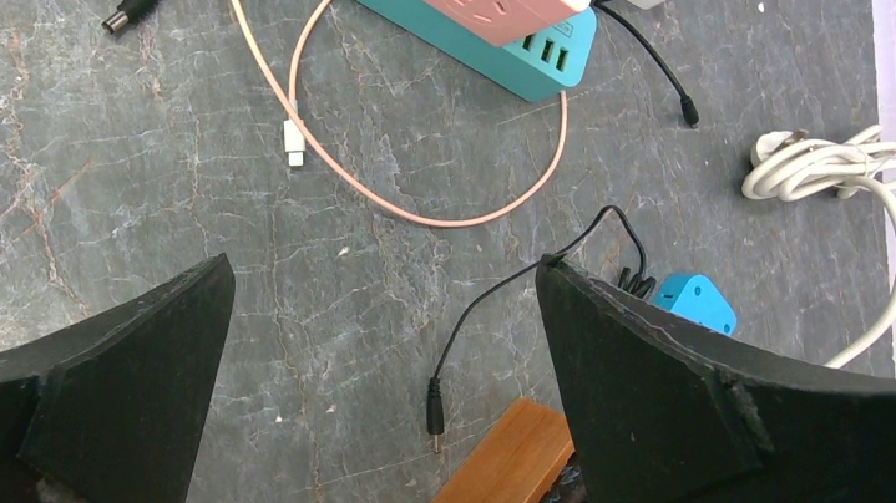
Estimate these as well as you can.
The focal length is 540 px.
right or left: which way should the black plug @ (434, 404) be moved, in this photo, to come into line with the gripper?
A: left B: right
A
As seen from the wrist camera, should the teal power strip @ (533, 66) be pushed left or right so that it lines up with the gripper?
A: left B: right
A
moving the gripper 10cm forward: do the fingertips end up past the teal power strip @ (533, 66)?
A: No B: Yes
A
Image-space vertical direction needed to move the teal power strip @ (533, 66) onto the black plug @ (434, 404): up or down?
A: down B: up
A
